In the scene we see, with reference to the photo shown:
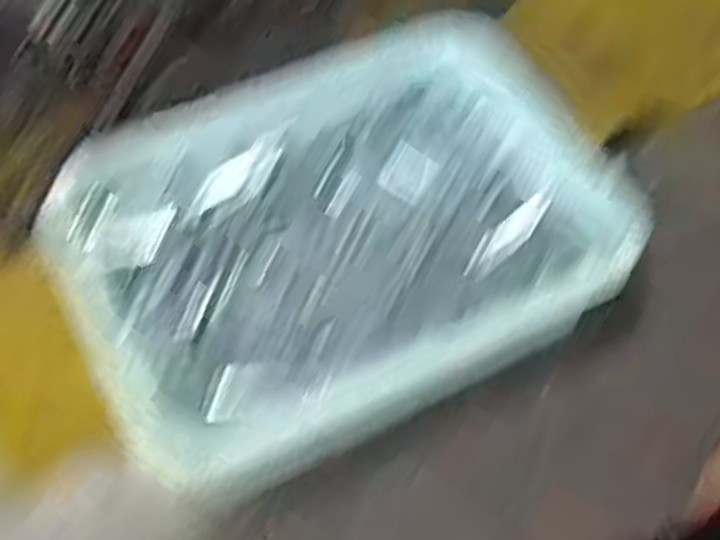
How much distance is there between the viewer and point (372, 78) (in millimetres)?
383

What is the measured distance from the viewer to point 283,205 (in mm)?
364

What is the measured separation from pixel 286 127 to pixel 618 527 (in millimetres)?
184

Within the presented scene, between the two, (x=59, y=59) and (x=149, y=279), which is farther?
(x=59, y=59)

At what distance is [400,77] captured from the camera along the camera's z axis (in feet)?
1.254

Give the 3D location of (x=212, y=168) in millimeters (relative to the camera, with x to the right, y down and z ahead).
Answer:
(-54, -37, 361)

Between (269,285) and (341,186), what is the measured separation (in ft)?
0.166

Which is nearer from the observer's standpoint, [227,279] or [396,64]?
[227,279]

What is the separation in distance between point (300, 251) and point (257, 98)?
0.066 meters

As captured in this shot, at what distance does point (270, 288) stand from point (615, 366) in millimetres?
126

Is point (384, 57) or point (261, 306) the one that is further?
point (384, 57)

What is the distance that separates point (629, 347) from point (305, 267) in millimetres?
121

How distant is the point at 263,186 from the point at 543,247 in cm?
10.4

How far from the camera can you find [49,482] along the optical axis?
316 mm

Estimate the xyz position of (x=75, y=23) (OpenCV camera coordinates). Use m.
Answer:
(-0.116, -0.101, 0.399)

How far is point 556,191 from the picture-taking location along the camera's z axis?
13.47 inches

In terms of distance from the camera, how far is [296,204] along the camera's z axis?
36.6cm

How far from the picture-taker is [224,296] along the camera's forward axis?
0.341 meters

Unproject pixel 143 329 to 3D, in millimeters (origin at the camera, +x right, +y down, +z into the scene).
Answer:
(-71, 20, 324)

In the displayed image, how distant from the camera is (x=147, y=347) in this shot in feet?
1.056

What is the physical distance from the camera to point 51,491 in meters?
0.314
